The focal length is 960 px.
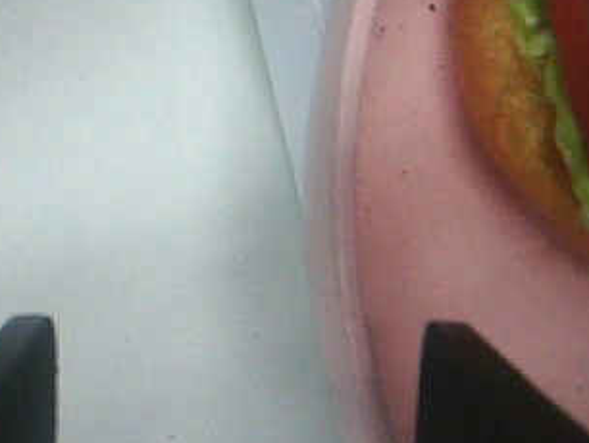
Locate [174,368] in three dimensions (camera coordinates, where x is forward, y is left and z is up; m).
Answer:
(0.217, 0.027, -0.033)

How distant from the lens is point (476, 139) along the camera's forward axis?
185 mm

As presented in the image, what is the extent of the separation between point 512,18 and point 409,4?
0.02 meters

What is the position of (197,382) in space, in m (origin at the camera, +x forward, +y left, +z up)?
(0.219, 0.022, -0.036)

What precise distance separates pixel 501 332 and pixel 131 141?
0.288 feet

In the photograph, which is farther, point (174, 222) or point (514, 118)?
point (174, 222)

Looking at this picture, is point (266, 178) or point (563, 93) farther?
point (266, 178)

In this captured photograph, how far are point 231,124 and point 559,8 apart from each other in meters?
0.09

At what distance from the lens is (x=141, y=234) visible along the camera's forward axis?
213 millimetres

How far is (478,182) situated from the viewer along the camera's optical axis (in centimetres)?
18.7

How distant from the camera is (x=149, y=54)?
21.1 cm

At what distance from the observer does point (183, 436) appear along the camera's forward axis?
21.7cm

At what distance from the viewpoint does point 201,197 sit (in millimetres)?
218

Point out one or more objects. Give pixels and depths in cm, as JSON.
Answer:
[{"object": "pink plate", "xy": [405, 230], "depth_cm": 18.2}]

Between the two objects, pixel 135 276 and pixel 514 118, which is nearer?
pixel 514 118

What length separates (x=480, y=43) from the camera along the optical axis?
6.71 inches

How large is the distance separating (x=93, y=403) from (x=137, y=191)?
46 millimetres

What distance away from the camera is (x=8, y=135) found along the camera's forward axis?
0.20m
